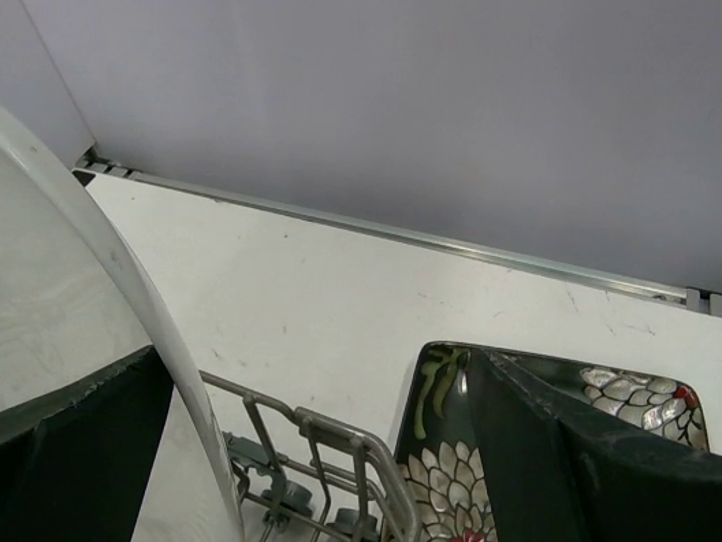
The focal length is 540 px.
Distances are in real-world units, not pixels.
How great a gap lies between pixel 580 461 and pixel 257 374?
1.210ft

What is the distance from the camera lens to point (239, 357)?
436 mm

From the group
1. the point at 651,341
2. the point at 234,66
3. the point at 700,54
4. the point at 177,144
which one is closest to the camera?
the point at 700,54

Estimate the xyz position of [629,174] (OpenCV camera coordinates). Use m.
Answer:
(0.214, -0.077, 0.440)

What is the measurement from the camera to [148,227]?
21.26 inches

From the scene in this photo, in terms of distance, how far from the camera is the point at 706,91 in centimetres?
37.7

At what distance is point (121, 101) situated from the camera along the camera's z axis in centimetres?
57.2

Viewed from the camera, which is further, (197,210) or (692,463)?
(197,210)

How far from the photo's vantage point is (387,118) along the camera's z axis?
18.72 inches

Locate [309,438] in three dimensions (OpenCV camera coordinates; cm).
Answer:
(-2.3, 7.6, 24.0)

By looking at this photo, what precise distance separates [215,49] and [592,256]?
0.393m

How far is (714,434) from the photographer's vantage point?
377mm

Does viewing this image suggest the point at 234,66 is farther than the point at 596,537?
Yes

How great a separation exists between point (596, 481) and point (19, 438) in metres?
0.086

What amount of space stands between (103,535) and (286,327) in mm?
350

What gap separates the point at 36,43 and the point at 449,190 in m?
0.444

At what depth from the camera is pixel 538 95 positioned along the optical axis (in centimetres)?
41.7

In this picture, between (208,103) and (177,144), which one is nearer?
(208,103)

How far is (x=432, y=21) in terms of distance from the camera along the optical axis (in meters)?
0.402

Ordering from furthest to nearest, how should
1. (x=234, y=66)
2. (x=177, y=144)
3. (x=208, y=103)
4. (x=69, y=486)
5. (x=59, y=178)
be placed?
(x=177, y=144)
(x=208, y=103)
(x=234, y=66)
(x=59, y=178)
(x=69, y=486)

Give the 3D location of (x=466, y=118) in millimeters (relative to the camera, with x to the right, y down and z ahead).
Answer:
(87, -125, 451)

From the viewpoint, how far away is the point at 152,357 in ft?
0.437

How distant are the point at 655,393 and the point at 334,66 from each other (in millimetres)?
351
